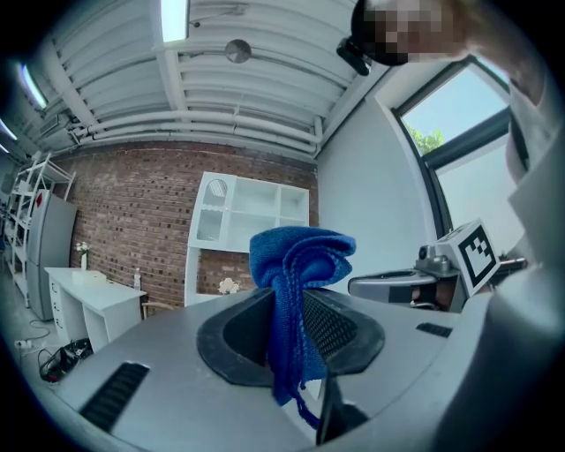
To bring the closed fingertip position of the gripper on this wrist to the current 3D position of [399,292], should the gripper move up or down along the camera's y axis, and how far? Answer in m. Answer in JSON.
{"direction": "down", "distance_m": 0.021}

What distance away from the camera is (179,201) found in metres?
1.15

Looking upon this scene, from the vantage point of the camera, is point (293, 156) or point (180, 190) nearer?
point (180, 190)

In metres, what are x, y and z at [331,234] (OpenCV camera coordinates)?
(0.041, 0.009, 0.111)

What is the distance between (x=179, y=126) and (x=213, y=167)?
615 millimetres

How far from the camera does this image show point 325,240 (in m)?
0.11

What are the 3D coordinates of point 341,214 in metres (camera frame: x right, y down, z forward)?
(0.568, -0.090, 1.277)

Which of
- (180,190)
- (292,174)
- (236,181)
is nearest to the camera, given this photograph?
(236,181)

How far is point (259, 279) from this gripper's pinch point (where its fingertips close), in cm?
3.0

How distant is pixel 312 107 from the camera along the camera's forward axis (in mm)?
1247

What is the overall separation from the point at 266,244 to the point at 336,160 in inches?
63.45

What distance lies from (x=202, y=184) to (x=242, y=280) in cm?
95.0

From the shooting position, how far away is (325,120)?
4.492 ft

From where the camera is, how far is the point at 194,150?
4.251ft

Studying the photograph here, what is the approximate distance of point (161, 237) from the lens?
1037 millimetres

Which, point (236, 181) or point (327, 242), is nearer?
point (327, 242)

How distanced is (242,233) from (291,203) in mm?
611

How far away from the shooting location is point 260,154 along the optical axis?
1547 mm

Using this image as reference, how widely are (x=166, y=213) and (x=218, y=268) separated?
78.7 cm

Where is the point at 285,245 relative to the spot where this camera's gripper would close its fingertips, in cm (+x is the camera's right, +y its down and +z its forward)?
(-0.7, -3.5, 0.0)

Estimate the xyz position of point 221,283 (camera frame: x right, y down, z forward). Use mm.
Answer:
(-453, 428, 850)

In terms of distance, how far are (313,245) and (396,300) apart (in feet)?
0.39

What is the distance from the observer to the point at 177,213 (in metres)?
1.13

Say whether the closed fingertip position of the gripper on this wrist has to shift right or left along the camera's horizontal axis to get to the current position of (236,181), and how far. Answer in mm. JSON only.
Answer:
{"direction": "left", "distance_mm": 424}

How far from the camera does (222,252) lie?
1.20 m

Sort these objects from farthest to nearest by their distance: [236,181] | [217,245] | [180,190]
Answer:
[180,190], [236,181], [217,245]
